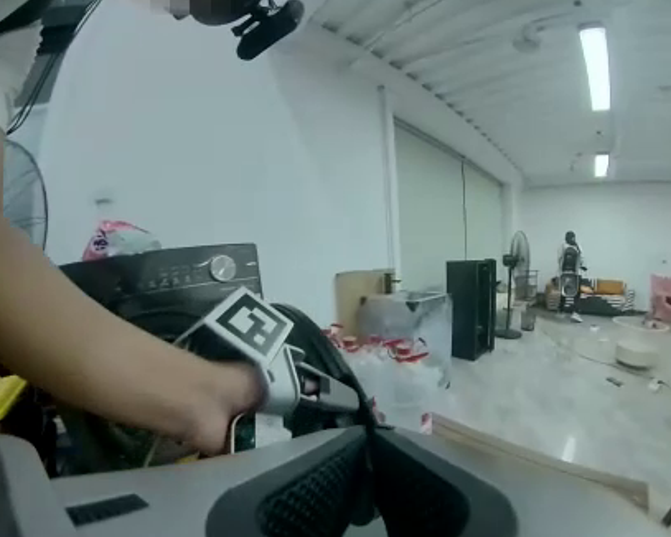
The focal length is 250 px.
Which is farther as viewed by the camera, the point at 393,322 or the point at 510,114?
the point at 510,114

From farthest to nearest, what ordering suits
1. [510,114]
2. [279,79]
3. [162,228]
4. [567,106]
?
[510,114] > [567,106] > [279,79] > [162,228]

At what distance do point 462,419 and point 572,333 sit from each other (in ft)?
9.415

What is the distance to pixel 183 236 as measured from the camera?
130.0cm

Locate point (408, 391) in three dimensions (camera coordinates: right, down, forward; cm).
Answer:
(28.3, 49.2, 90.1)

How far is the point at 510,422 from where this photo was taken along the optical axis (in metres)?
1.242

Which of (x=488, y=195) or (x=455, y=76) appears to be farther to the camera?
(x=488, y=195)

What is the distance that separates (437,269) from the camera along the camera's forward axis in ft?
9.949

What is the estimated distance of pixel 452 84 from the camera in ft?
7.466

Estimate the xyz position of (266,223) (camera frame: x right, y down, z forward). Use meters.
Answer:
(-0.430, -0.283, 1.571)

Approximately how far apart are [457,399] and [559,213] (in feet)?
16.326

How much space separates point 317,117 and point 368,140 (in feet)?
1.683

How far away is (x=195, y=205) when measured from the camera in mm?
1334

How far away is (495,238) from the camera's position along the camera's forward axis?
4265 millimetres

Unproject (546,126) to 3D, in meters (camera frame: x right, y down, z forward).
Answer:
(2.822, -2.137, 2.599)

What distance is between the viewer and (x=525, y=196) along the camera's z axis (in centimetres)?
462.2

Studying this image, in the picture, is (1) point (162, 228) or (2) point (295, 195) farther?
(2) point (295, 195)

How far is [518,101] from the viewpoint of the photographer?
228.5 centimetres

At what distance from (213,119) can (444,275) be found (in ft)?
9.676

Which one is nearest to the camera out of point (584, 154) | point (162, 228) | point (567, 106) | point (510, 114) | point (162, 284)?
point (162, 284)

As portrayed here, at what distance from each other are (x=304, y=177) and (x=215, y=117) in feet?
2.193

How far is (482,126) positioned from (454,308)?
8.838 feet

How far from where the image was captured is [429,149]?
9.668ft
